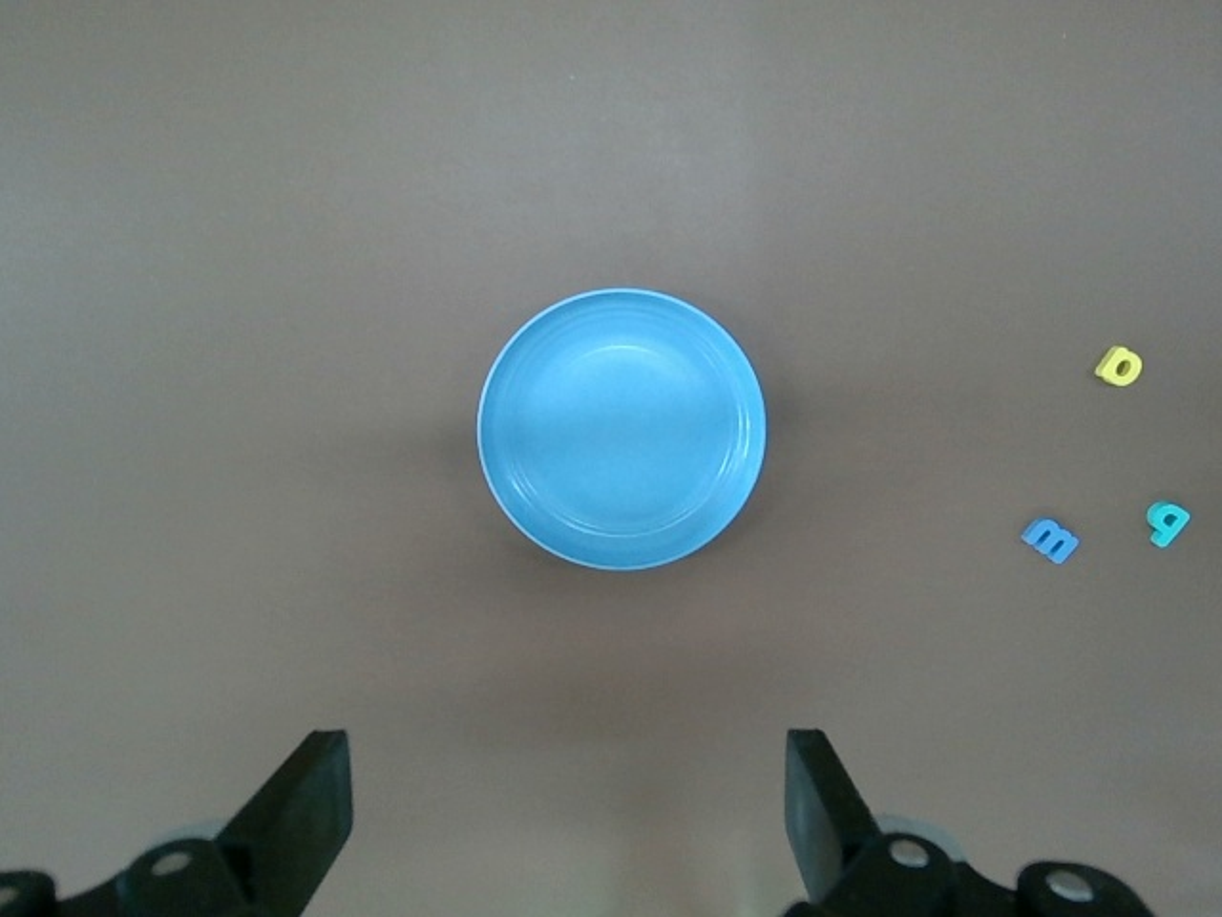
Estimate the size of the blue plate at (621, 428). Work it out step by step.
Real size ≈ 19.8 cm
Opposite edges: (476, 429), (766, 429)
Size in the image = 766 - 476 = 290 px
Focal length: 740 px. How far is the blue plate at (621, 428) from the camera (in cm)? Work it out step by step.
Distance from the camera = focal length · real size / size in the image = 740 · 19.8 / 290 = 50.5 cm
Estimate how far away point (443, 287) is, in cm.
50.2
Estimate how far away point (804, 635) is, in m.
0.569
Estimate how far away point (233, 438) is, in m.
0.525
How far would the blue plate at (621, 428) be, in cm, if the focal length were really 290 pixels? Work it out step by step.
Distance from the camera = focal length · real size / size in the image = 290 · 19.8 / 290 = 19.8 cm
